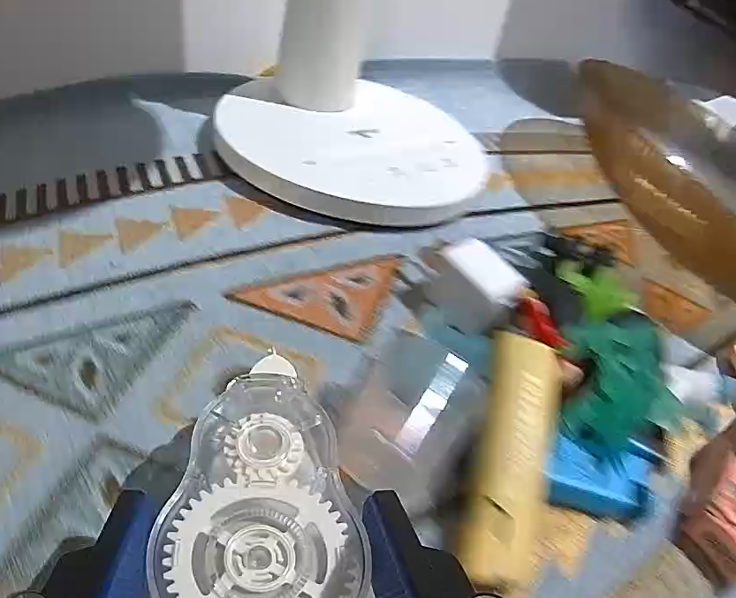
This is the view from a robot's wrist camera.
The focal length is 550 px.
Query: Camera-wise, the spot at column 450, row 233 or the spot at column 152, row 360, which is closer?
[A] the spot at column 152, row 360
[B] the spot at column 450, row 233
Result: A
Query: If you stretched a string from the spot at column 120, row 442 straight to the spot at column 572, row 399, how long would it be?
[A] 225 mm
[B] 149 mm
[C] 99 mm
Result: B
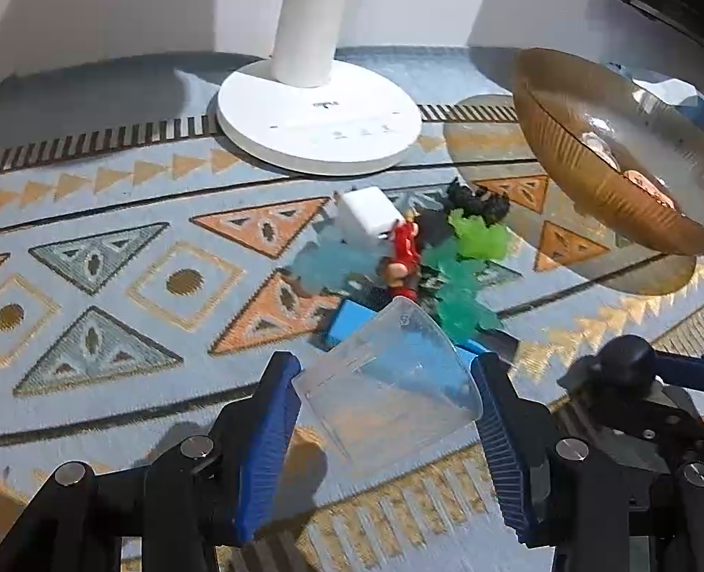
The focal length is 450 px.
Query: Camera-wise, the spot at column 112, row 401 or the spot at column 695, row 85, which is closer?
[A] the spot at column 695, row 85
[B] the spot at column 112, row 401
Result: B
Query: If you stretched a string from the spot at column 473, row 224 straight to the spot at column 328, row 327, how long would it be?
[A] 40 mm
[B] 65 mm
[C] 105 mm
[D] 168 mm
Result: C
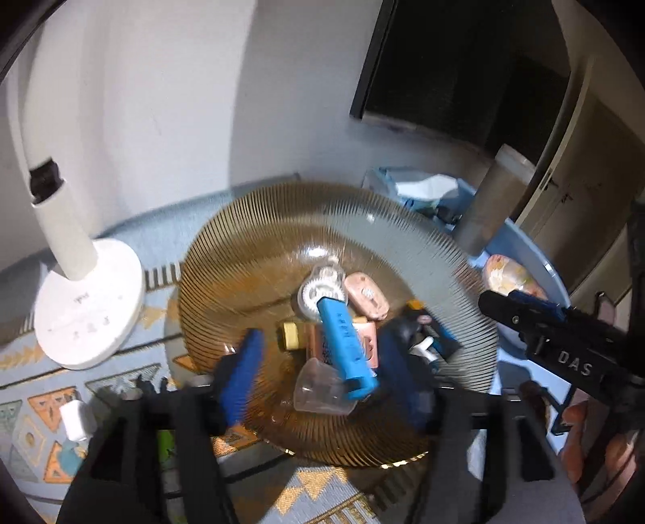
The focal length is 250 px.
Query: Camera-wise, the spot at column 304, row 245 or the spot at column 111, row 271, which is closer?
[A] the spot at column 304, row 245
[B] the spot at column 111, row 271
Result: B
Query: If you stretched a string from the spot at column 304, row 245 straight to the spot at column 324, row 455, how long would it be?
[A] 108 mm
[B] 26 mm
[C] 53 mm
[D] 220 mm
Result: D
